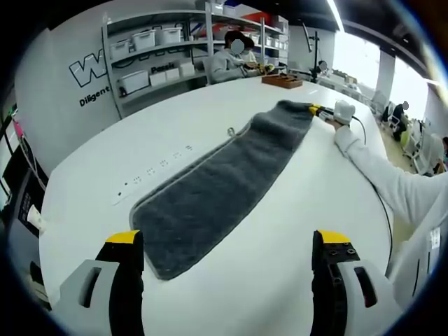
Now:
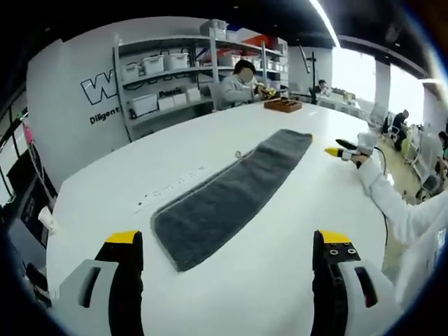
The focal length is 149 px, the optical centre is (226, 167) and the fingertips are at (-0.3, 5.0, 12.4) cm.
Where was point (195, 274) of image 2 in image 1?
[181, 283]
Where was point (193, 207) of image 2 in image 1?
[176, 198]
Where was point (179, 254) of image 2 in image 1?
[160, 260]
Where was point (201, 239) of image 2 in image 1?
[185, 240]
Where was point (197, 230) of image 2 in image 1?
[181, 229]
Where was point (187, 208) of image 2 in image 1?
[170, 200]
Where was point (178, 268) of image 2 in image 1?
[160, 277]
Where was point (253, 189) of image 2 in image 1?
[248, 175]
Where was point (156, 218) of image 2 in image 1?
[135, 213]
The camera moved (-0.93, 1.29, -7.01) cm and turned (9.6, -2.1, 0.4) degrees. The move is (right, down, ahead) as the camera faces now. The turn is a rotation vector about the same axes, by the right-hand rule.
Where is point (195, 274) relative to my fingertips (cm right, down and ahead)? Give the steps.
Match in image 1: (181, 283)
Lens distortion: too large to triangulate
Depth: about 20.5 cm
Right of the camera: about -5.4 cm
Down from the camera: about 18.6 cm
Offset = (right, down, depth) - fingertips = (-5.4, 18.6, 20.5) - (-0.3, 5.0, 12.4) = (-5.1, 13.6, 8.1) cm
Between the fingers? no
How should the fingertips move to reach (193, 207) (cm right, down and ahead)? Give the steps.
Match in image 1: (176, 198)
Lens distortion: small
Corrected for the turn = (176, 198) rotated by (-9.6, 2.1, -0.4) degrees = (180, 225)
Parallax in y = 225 - 207 = 18 px
Pixels from centre = 225 - 167 = 58 px
Depth = (focal length * move down - pixels from centre * move ahead) / parallax = (149 * 1.29 - 58 * (-7.01)) / 18 = (192.21 - (-406.58)) / 18 = 598.79 / 18 = 33.3 cm
Right of the camera: about -7.8 cm
Down from the camera: about 9.3 cm
Offset = (right, down, depth) - fingertips = (-7.8, 9.3, 33.3) - (-0.3, 5.0, 12.4) = (-7.5, 4.3, 20.9) cm
Between the fingers? no
